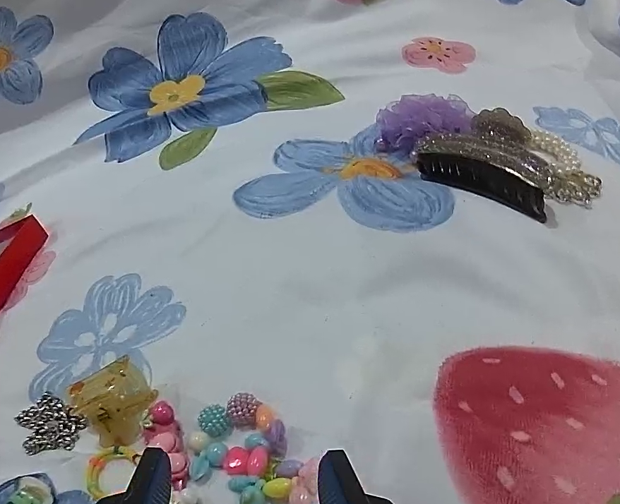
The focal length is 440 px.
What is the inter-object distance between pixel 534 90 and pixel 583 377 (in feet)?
1.093

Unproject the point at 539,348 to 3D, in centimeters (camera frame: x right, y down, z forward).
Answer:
(9.9, 3.5, 16.5)

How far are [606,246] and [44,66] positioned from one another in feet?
2.164

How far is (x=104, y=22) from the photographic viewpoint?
1.640ft

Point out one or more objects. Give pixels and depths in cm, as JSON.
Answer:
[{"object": "black hair clip", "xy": [481, 181], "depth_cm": 25.3}]

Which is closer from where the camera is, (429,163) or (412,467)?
(412,467)

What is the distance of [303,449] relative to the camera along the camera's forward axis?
153 millimetres

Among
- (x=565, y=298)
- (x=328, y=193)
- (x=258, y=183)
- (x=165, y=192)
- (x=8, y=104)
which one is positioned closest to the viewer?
(x=565, y=298)

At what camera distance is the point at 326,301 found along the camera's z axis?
21.3 cm

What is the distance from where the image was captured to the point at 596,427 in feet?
0.422

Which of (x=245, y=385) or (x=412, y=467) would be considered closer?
(x=412, y=467)

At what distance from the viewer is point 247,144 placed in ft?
1.223

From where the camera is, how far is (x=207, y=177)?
343 millimetres

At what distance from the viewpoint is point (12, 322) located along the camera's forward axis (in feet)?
0.905

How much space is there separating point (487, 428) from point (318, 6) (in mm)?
531

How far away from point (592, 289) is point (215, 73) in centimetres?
46.8

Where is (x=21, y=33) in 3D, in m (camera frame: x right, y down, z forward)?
(-0.387, -0.348, 0.474)

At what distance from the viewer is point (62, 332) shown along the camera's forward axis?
251 mm
